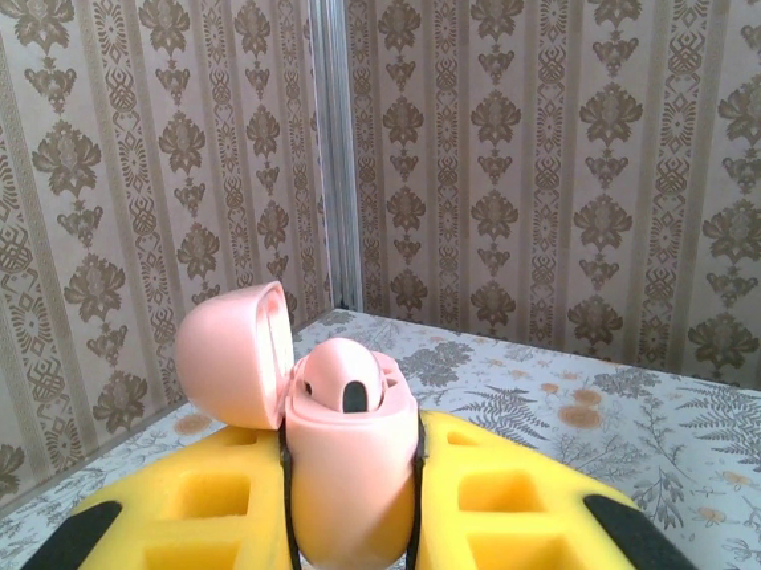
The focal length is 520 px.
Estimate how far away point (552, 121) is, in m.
0.659
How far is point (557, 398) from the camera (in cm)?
56.5
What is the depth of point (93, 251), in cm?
53.7
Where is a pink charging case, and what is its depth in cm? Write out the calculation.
Pixel: (346, 404)
Edges: (229, 293), (407, 537)
Span in pixels = √((407 - 229)² + (537 - 293)²) = 302 px
Real span ≈ 4.4 cm
Depth = focal length · real span / span in pixels = 520 · 4.4 / 302 = 7.6 cm
